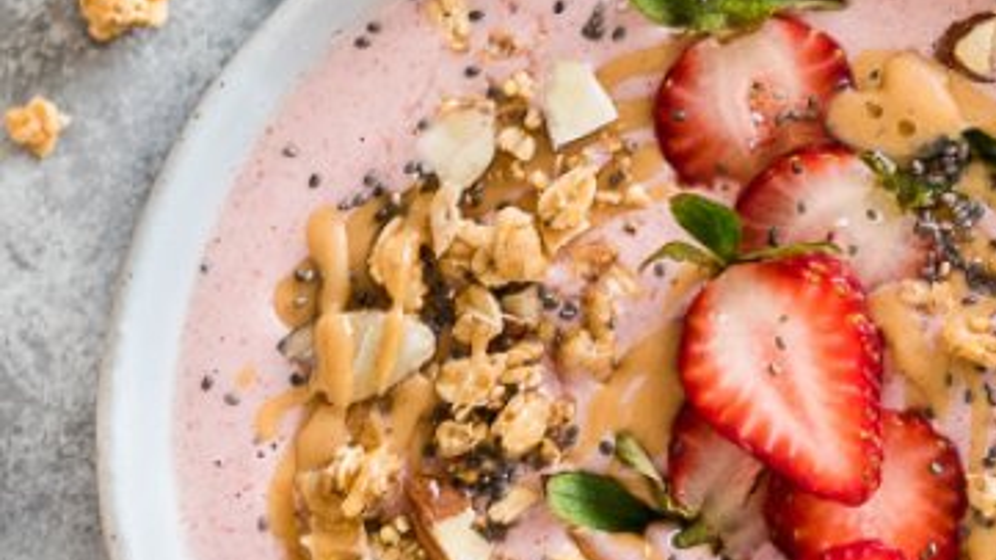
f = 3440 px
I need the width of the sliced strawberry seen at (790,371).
25 mm
